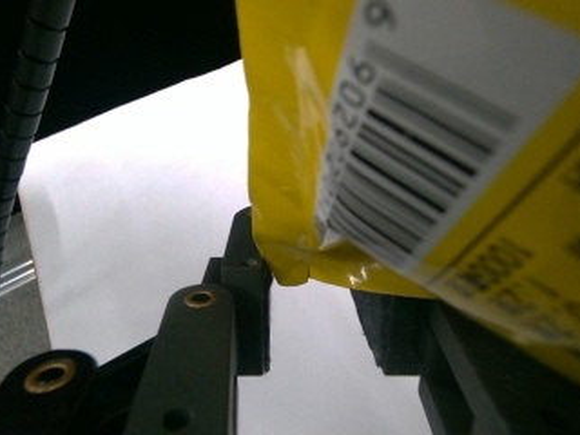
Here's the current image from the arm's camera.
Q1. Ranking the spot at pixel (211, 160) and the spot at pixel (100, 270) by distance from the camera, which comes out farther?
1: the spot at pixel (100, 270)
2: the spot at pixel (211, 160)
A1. 2

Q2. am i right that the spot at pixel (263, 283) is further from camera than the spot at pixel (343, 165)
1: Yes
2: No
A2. 1

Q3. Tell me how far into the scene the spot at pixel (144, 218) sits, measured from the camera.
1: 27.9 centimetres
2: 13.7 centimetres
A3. 1

